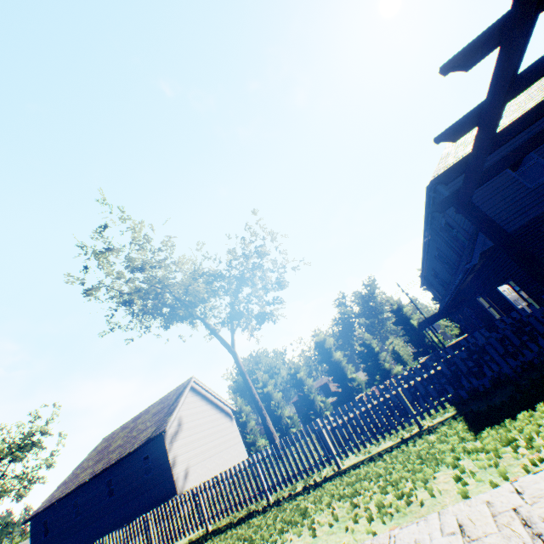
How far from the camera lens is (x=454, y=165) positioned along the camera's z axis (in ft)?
11.0

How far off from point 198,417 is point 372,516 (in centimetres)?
2746

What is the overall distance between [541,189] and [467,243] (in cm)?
313

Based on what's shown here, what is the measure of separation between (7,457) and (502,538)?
158ft

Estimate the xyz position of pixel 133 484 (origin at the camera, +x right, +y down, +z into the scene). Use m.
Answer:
(-12.01, 18.40, 23.50)

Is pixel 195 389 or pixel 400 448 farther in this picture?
pixel 195 389

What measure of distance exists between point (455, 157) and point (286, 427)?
37278mm

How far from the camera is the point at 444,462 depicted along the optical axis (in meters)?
4.60

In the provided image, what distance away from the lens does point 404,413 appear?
767 centimetres

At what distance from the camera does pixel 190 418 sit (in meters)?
26.7

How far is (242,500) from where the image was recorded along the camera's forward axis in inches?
357

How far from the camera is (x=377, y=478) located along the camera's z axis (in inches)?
214

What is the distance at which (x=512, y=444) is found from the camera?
3.83 meters

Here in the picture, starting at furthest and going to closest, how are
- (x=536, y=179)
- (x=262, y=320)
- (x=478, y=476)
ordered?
(x=262, y=320), (x=536, y=179), (x=478, y=476)

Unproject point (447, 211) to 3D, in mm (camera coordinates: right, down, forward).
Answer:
(8006, -2772, 12406)

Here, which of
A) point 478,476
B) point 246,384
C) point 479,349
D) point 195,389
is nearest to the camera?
point 478,476

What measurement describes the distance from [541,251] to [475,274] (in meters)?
5.08

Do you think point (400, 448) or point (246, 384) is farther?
point (246, 384)

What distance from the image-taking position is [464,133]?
264 centimetres

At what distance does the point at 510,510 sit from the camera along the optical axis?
268cm

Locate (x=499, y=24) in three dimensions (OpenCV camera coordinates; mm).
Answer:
(1621, -1767, 1939)

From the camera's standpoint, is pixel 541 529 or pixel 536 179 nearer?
pixel 541 529

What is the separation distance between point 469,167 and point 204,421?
31174 millimetres
